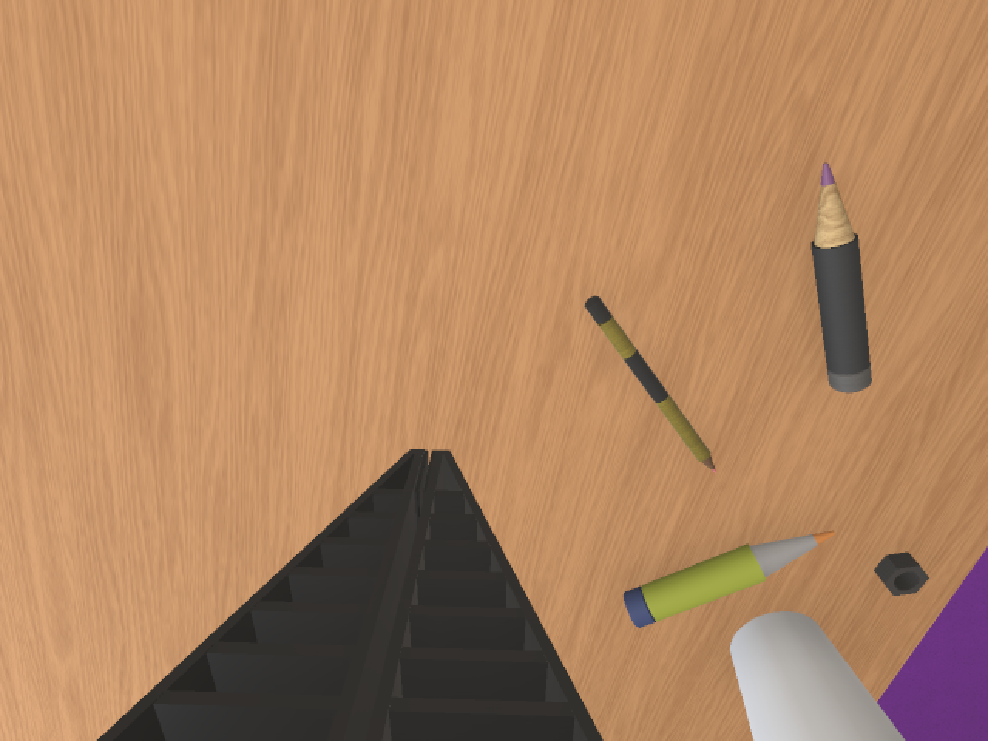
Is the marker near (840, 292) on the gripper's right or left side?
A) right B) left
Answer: A) right
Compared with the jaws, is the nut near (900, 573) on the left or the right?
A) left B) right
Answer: B) right
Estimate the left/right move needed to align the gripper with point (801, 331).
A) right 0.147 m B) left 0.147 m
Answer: A) right 0.147 m
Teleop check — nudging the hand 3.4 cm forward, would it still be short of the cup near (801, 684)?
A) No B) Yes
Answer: B) Yes
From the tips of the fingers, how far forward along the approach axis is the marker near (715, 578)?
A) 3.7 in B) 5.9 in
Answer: A) 3.7 in
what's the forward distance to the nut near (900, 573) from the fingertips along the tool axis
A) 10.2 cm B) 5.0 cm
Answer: A) 10.2 cm
